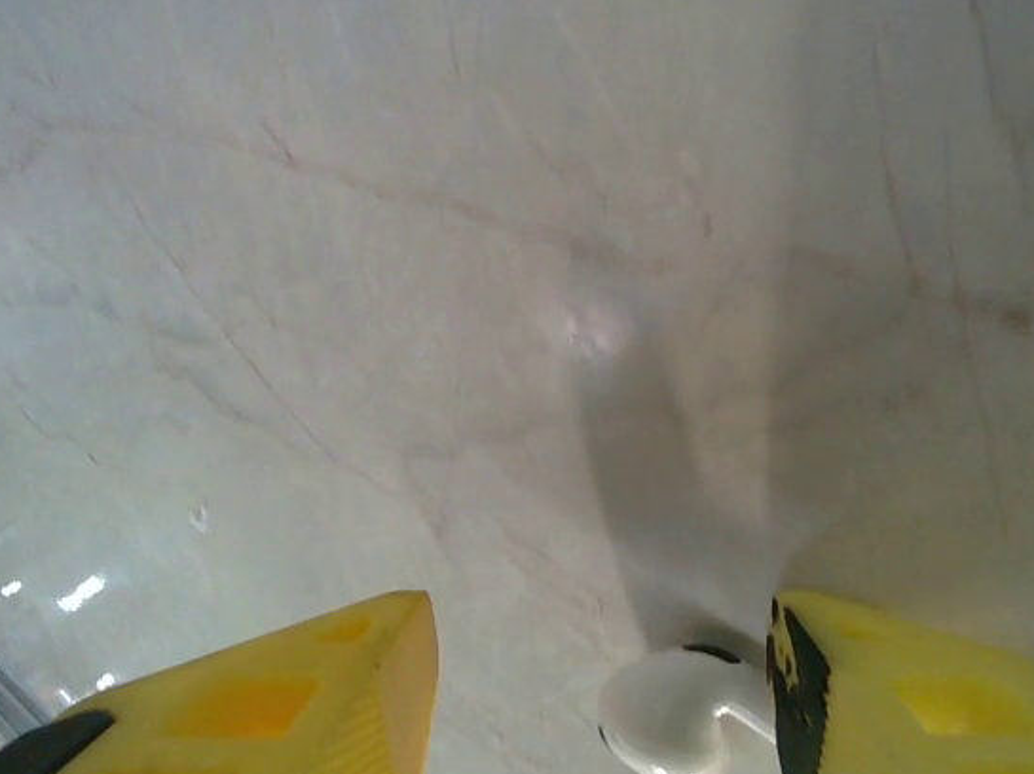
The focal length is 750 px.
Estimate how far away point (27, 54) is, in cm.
13.3
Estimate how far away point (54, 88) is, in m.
0.13
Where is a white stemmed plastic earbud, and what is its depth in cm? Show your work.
Position in the image: (663, 706)
Edge pixels: (638, 662), (728, 752)
Span in the image = sqrt((728 - 638)**2 + (752 - 662)**2) = 127 px
Real span ~ 1.7 cm
Distance = focal length * real span / span in the image = 750 * 1.7 / 127 = 10.0 cm
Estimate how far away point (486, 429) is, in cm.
10.8
